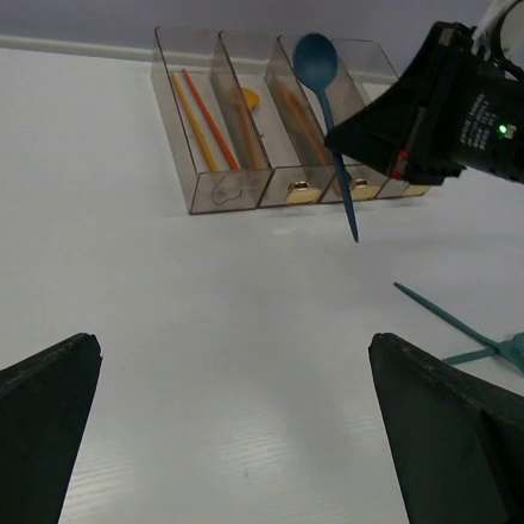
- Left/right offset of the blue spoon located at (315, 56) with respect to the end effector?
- right 5.8 centimeters
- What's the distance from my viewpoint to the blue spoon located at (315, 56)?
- 37.2 centimeters
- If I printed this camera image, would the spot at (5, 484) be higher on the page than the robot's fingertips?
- no
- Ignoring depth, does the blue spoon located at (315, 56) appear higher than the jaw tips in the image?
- yes
